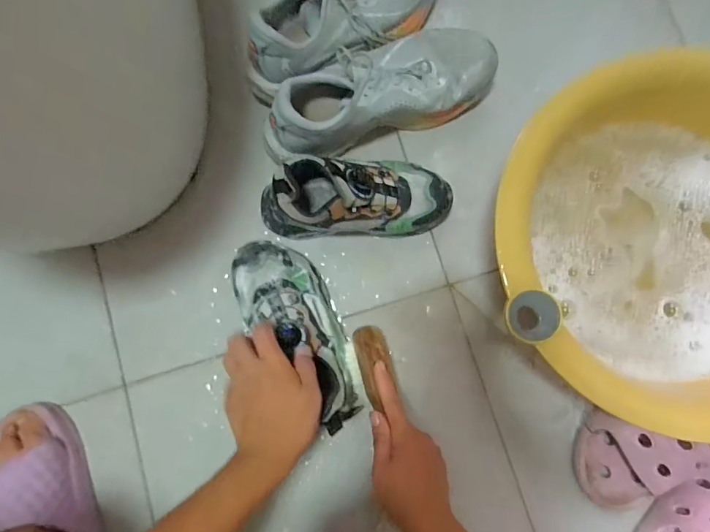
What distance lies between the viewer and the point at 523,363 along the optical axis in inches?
20.59

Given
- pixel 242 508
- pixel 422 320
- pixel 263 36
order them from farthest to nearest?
pixel 422 320, pixel 263 36, pixel 242 508

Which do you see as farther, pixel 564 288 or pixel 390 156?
pixel 390 156

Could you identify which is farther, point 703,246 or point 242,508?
point 703,246

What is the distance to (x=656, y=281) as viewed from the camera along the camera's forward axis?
1.586 feet

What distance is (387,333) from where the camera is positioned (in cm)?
53.6

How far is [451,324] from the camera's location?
1.741 ft

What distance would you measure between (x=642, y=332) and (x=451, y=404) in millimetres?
216

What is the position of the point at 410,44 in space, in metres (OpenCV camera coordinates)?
(0.066, -0.263, 0.534)

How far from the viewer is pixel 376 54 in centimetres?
53.1

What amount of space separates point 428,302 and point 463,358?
0.08 m

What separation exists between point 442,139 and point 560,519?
0.46 metres

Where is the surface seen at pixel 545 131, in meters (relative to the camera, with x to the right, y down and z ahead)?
(0.179, -0.126, 0.420)

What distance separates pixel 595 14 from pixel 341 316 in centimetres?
59.3

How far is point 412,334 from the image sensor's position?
0.53 meters

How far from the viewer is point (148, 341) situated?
1.776ft

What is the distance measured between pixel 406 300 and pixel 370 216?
0.385 ft

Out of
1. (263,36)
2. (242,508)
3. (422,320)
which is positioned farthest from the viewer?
(422,320)

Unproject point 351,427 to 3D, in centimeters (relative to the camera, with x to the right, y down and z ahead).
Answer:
(-0.4, 18.6, 51.5)

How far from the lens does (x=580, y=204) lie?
495 mm

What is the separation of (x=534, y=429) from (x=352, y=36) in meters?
0.50

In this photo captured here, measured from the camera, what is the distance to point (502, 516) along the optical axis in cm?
49.3

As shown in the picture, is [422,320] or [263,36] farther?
[422,320]
